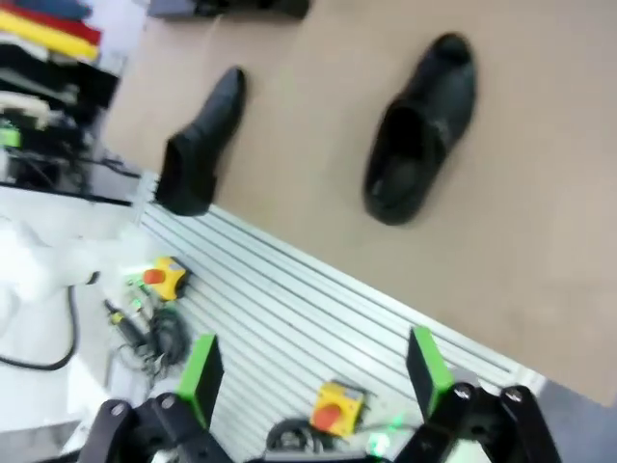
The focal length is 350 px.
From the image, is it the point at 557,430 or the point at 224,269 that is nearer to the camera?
the point at 224,269

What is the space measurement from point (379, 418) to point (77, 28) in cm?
195.8

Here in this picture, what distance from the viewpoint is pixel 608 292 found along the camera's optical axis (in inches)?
12.17

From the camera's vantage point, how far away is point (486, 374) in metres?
0.492

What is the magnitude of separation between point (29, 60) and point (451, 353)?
77.43 inches

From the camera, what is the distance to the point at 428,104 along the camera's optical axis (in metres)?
0.350

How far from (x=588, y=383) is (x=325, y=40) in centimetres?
62.7

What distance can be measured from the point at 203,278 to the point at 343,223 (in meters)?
0.434

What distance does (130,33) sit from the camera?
2302mm

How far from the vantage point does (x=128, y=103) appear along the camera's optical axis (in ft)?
2.489

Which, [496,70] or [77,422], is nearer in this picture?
[496,70]

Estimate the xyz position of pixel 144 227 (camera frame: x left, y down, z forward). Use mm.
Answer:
(453, -32, 900)

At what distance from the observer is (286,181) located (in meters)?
0.527

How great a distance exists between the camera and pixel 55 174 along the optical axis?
109.34 inches

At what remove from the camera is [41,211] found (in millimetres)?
844

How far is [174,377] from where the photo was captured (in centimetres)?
80.9

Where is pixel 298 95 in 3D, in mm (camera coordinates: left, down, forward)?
(15, -225, 523)

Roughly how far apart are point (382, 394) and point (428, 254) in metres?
0.296

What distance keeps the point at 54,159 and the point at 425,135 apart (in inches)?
140.61

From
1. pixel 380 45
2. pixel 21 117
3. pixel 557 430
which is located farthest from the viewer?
pixel 21 117

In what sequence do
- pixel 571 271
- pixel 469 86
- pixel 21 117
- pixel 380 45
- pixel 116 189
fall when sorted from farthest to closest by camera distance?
pixel 116 189 → pixel 21 117 → pixel 380 45 → pixel 469 86 → pixel 571 271

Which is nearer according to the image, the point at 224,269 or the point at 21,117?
the point at 224,269

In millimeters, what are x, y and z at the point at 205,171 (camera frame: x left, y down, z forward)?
(166, -110, 548)
